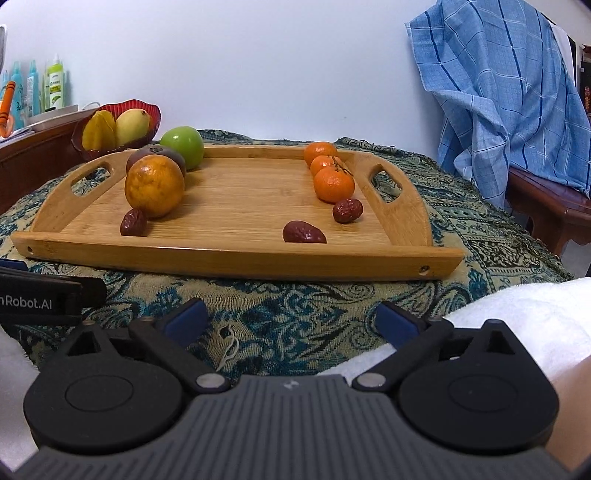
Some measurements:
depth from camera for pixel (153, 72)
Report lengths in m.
0.615m.
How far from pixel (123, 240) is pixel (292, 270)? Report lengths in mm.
That's roughly 115mm.
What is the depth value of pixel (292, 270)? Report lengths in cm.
It's 17.1cm away.
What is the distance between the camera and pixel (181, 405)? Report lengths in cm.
4.7cm.
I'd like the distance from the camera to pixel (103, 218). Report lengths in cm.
Pixel (103, 218) sits about 21.9cm away.
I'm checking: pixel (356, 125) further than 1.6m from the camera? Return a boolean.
False
